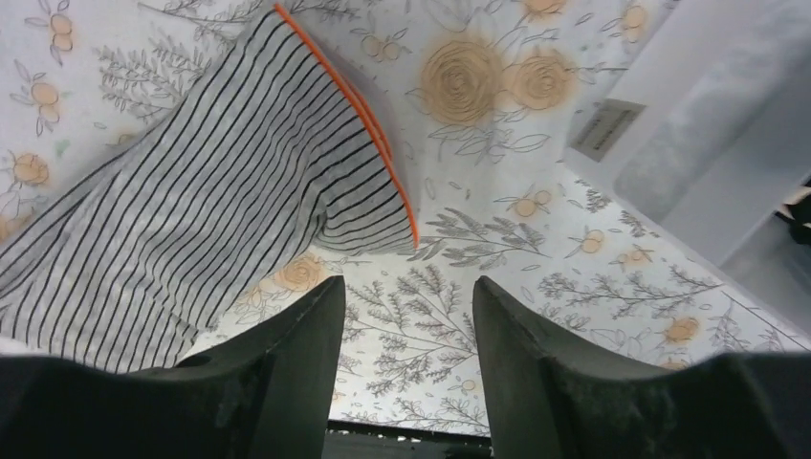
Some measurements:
Along the approach axis only, how far from the fingertips to the striped cloth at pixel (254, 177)?
3.4 inches
how far left or right do the fingers have to go to be in line with the striped cloth
3.3 inches left
